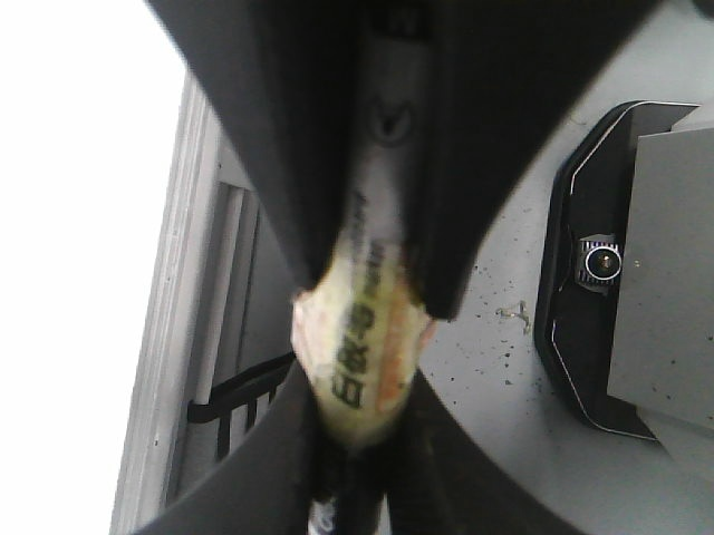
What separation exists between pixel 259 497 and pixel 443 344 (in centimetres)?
98.0

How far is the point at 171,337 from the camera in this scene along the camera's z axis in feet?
0.764

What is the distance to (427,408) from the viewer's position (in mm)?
92

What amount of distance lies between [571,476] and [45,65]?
40.26 inches

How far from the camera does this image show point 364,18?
66mm

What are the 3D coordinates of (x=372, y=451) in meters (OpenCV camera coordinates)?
(0.002, 0.034, 0.092)

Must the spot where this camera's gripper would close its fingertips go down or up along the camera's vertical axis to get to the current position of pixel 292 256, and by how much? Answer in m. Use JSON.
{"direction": "up", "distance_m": 0.031}

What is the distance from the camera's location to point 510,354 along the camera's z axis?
0.992 m

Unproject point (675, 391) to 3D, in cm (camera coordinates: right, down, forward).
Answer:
(35.3, 16.3, 61.8)

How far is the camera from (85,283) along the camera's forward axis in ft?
0.695

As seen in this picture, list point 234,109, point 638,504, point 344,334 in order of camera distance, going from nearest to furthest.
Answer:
point 234,109, point 344,334, point 638,504

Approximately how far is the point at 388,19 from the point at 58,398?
20.6 centimetres

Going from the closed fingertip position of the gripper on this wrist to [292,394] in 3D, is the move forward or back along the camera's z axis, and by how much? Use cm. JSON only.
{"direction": "back", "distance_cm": 2.1}

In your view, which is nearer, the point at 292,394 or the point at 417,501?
the point at 417,501

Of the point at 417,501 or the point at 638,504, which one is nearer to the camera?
the point at 417,501

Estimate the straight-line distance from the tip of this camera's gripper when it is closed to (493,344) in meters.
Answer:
0.928

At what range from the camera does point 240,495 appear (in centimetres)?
6.8

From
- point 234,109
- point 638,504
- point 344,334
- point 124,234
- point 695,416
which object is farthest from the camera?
point 638,504

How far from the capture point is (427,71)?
66 millimetres

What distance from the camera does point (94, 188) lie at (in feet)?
0.688

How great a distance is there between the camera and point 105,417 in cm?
22.2

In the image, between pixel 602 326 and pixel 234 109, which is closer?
pixel 234 109

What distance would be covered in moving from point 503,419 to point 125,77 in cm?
93.5

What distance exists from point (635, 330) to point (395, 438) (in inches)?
28.79

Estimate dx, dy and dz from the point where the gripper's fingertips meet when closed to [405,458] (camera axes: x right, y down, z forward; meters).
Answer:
(0.008, 0.000, -0.030)

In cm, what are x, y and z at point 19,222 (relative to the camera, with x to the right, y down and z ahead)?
(-12.0, -0.8, 19.7)

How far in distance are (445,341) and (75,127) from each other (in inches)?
34.86
